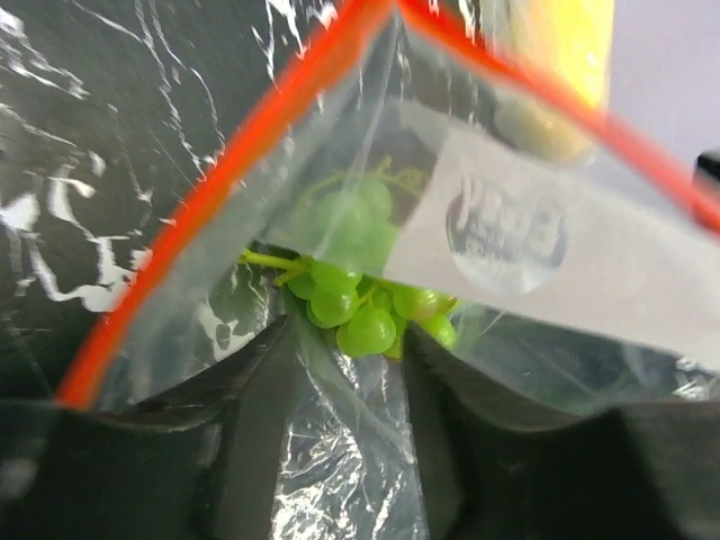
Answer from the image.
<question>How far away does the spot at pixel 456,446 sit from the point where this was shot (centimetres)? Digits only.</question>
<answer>6.6</answer>
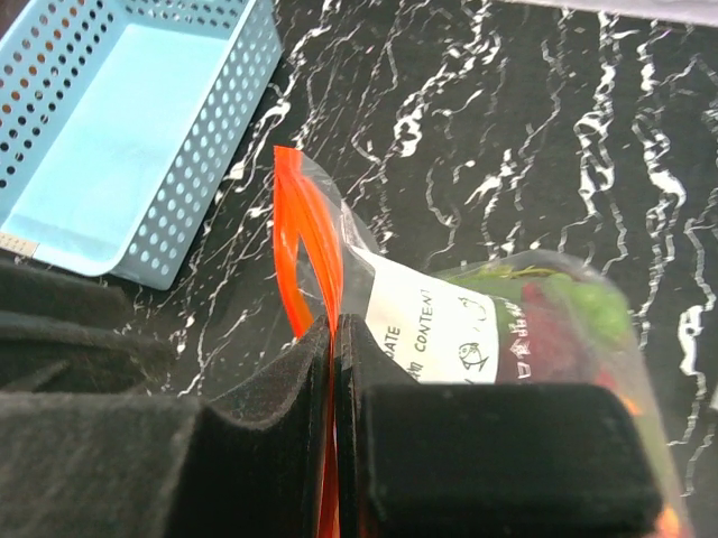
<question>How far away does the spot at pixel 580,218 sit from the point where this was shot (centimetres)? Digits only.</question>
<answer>35.5</answer>
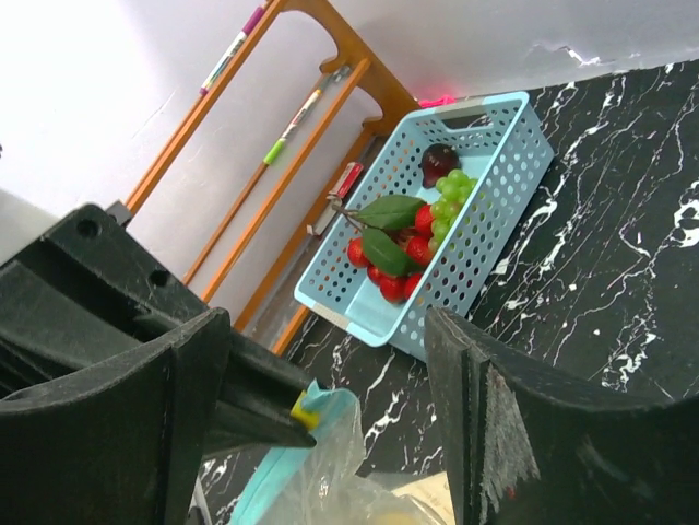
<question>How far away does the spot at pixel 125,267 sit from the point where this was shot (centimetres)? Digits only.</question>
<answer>16.2</answer>
